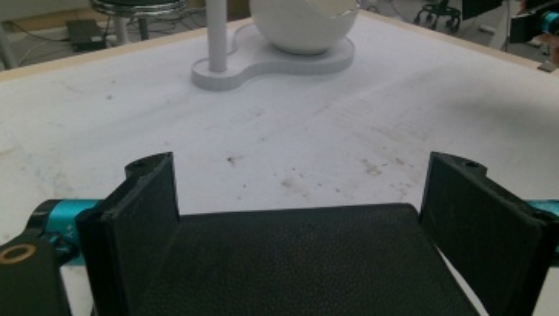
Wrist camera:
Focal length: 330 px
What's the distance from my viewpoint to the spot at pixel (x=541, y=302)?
roughly 0.197 m

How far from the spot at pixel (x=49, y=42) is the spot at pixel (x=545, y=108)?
roughly 2.385 m

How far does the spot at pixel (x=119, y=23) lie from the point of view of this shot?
roughly 1.845 m

